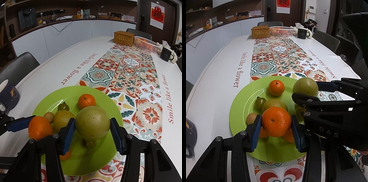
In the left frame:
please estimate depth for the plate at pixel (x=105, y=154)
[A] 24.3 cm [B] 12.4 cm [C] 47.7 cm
[B] 12.4 cm
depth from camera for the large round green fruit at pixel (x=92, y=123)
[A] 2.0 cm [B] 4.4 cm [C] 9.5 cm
[C] 9.5 cm
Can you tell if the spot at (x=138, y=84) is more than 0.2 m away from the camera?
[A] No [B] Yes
[B] Yes
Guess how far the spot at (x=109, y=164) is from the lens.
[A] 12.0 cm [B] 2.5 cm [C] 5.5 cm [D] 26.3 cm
[A] 12.0 cm
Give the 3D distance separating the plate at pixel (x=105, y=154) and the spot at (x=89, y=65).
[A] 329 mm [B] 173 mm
[A] 329 mm
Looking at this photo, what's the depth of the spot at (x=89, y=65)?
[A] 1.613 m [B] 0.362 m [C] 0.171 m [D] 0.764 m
[B] 0.362 m
